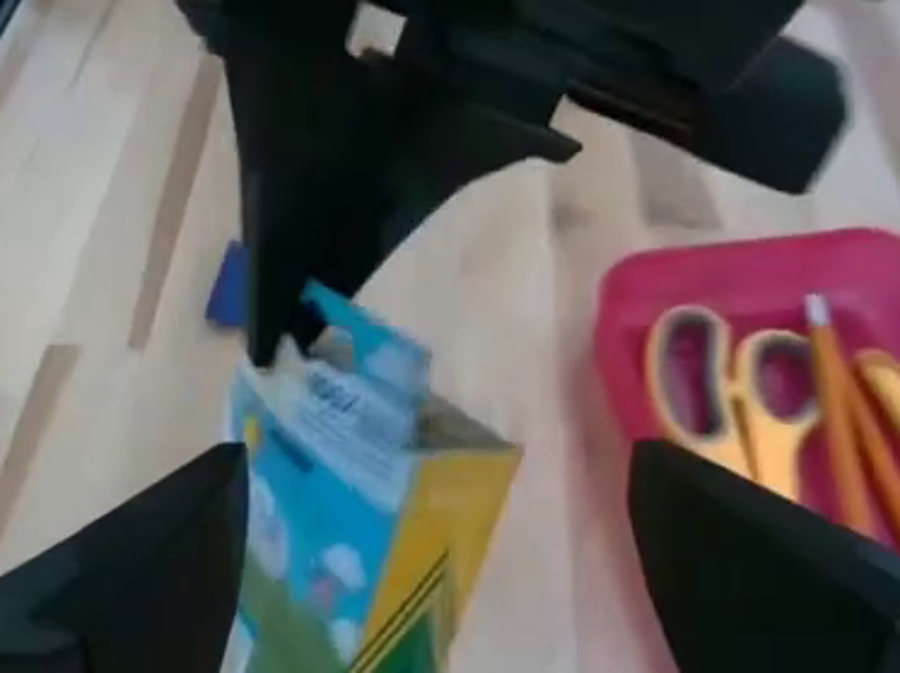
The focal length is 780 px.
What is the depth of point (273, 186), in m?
0.15
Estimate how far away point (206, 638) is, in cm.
8.7
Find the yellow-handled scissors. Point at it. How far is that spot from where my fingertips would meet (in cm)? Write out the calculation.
Where the fingertips would meet: pixel (426, 471), depth ≈ 10.9 cm
Yellow-handled scissors: pixel (741, 430), depth ≈ 30.6 cm
Forward = object depth − fingertip depth = 30.6 − 10.9 = 19.7 cm
Right of the fingertips ≈ 14.3 cm
Down from the fingertips ≈ 1.8 cm
Distance = √(forward² + right² + down²) = √(19.7² + 14.3² + 1.8²) = 24.4 cm
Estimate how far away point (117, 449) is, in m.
0.31
